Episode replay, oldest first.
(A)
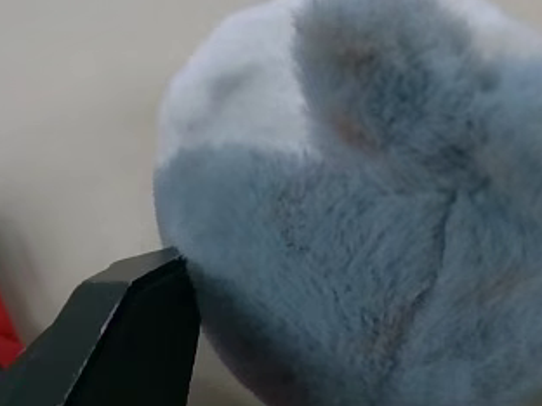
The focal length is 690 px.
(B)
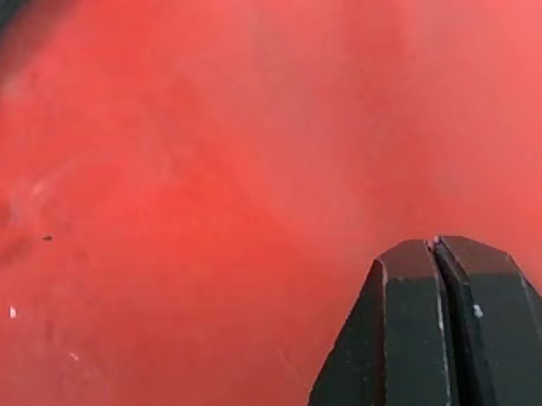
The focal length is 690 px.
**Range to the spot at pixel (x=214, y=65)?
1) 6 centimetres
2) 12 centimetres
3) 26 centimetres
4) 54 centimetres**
2

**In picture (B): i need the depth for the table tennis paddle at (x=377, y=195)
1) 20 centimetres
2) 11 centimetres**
2

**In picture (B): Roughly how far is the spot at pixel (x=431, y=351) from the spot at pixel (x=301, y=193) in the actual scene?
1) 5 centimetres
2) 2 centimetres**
1

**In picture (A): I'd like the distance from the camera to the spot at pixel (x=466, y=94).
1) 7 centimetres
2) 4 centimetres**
1

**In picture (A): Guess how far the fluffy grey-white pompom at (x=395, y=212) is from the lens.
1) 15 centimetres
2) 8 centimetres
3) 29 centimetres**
2

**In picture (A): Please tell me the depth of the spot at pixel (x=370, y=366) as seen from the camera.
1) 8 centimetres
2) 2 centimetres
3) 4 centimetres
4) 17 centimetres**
1

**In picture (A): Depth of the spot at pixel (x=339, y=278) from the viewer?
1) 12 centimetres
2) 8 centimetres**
2

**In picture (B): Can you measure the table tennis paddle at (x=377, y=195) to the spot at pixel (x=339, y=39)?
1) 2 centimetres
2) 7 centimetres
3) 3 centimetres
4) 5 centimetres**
3

